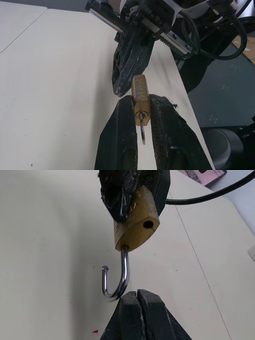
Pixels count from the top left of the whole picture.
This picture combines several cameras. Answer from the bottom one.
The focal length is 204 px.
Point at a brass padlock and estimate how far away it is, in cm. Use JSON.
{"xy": [136, 224], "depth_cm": 8.9}
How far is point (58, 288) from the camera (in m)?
0.212
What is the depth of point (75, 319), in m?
0.202
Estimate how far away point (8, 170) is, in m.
0.277
